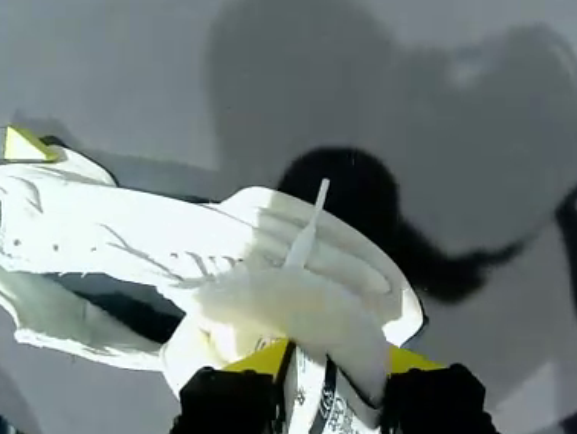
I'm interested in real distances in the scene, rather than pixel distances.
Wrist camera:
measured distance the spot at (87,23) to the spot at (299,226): 23 cm
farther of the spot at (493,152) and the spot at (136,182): The spot at (136,182)
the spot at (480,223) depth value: 17 cm
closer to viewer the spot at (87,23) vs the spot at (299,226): The spot at (299,226)
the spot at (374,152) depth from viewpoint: 18 cm
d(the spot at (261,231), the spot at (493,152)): 15 cm
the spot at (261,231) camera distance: 16 cm
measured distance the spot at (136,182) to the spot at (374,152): 15 cm
